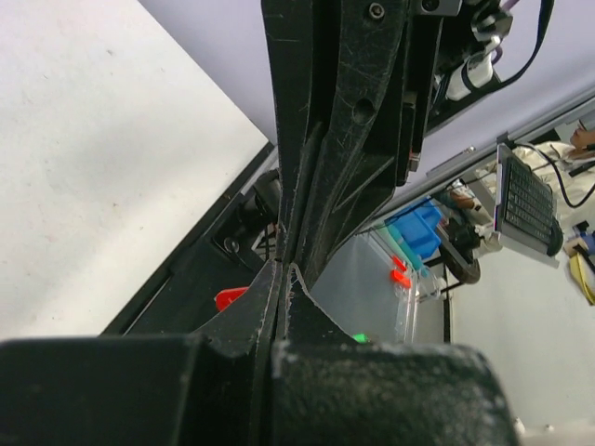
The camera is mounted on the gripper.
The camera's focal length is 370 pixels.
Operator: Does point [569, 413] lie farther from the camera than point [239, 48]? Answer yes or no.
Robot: yes
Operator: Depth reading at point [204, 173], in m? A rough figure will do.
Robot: approx. 0.68m
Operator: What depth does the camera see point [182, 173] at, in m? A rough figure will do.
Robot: approx. 0.64m
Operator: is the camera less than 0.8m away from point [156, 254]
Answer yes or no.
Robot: yes
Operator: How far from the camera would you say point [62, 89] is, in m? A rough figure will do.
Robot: approx. 0.55m
